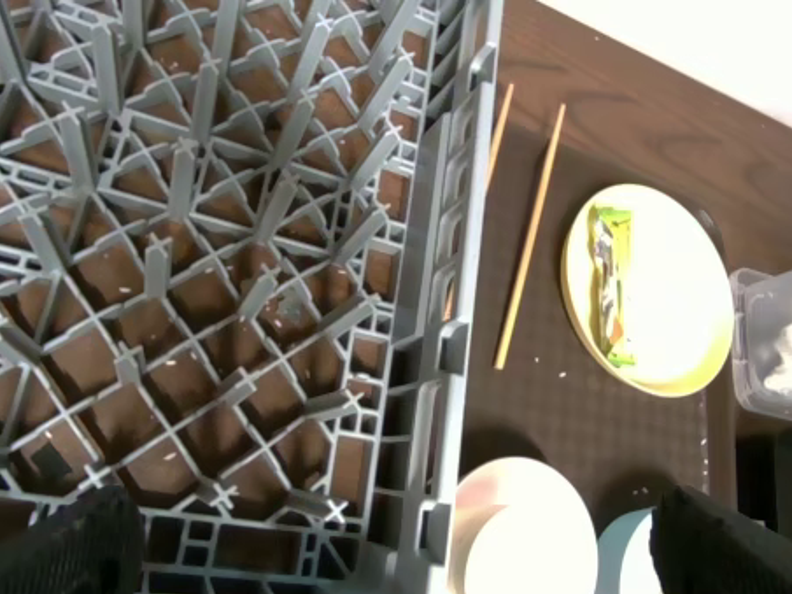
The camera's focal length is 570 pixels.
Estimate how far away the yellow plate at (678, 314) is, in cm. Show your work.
True span ≈ 18.3 cm
Edge pixels: (606, 190), (687, 394)
Span in pixels = √((687 − 606)² + (394 − 190)²) = 219 px
Depth = focal length × true span / span in pixels = 570 × 18.3 / 219 = 47.6 cm
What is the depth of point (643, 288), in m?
0.49
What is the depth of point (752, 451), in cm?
50.2
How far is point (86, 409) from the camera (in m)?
0.31
